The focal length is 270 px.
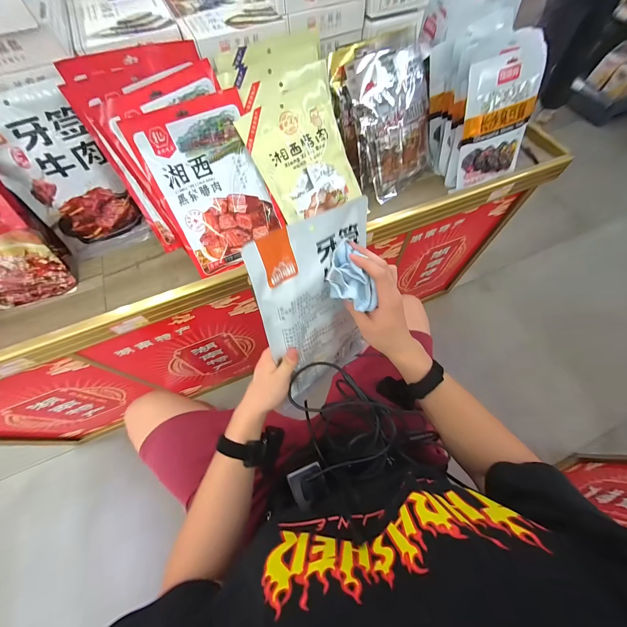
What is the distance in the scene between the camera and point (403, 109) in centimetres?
59.9

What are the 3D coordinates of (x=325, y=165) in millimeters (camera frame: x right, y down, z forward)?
(28, -329, 599)

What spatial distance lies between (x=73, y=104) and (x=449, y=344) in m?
1.75

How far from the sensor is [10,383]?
66.1 centimetres

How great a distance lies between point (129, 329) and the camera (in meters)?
0.57

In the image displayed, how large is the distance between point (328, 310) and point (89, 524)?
4.326 ft

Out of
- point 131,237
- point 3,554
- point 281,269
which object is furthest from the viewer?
point 3,554

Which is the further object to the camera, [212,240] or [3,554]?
[3,554]

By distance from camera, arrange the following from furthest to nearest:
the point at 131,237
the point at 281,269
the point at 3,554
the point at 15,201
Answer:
the point at 3,554 → the point at 131,237 → the point at 15,201 → the point at 281,269

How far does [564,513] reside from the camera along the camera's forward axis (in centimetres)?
27.4

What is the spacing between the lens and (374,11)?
53.6cm

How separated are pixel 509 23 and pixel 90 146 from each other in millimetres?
922

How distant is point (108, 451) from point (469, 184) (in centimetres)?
157.4

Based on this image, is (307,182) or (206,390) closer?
(307,182)

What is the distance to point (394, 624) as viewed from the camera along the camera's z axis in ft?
0.98

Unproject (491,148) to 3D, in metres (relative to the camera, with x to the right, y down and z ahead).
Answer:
(0.410, -0.379, 0.620)

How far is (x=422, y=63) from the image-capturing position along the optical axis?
585 millimetres

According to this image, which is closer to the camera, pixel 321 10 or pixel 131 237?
pixel 321 10

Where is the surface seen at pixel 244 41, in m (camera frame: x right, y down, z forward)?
(-0.125, -0.496, 0.492)

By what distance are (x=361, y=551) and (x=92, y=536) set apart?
4.255ft

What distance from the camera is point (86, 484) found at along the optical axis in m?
1.05

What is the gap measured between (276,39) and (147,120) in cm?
28.2

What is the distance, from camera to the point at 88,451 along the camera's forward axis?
3.530 ft
